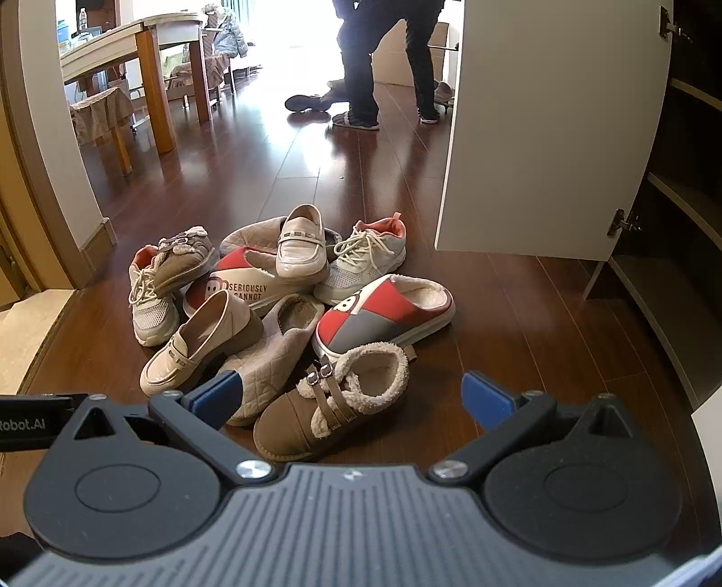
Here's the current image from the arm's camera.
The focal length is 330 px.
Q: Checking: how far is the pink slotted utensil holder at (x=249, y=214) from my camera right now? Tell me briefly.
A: I can't tell, because I don't see any pink slotted utensil holder.
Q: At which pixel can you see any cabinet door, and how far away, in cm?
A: (x=541, y=135), 41.8 cm
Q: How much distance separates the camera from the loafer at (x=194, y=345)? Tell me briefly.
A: I'd say 49.8 cm.
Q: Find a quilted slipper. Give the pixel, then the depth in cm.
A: (x=270, y=361), 45.1 cm
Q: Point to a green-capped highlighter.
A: I can't spot any green-capped highlighter.
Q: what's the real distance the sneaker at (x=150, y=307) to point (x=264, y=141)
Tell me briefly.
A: About 112.0 cm.
